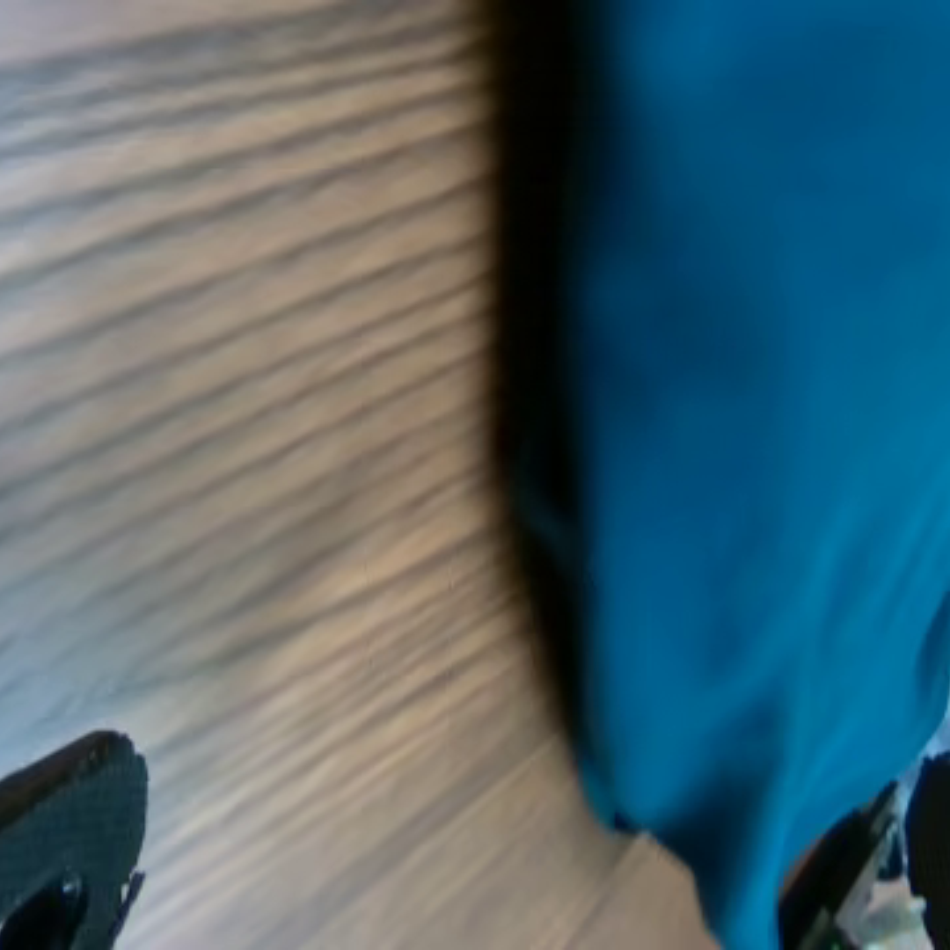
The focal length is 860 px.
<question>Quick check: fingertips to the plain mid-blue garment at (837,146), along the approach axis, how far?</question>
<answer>0.09 meters</answer>
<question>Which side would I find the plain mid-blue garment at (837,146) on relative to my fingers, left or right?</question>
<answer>right</answer>
